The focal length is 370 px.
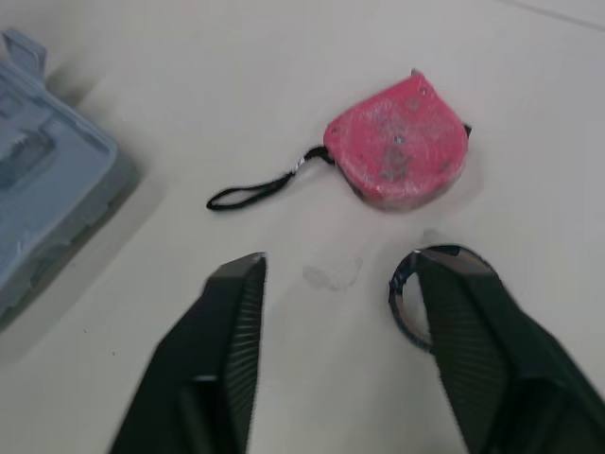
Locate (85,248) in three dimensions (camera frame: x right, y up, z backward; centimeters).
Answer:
(-11.2, -1.1, -18.9)

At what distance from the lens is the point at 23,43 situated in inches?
8.13

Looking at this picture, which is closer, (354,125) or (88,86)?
(354,125)

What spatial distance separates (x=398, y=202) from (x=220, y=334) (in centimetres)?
11.4

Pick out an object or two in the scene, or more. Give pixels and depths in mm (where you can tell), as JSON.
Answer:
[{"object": "red tape measure", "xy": [401, 155], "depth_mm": 159}, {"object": "small black tape roll", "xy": [406, 300]}]

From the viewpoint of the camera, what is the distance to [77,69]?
0.795ft

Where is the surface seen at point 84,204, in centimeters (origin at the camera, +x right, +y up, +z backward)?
(-10.5, 1.1, -17.7)

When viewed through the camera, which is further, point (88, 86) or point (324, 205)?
point (88, 86)

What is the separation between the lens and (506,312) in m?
0.07

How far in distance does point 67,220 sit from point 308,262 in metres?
0.12

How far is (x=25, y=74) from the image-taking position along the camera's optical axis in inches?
8.64

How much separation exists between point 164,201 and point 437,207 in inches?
5.27

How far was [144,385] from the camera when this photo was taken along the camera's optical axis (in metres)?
0.06

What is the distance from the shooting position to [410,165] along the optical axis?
6.18 inches

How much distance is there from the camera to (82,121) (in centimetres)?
19.7

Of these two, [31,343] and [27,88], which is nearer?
[31,343]

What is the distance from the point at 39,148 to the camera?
0.21m

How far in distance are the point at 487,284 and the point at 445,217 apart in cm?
9.6
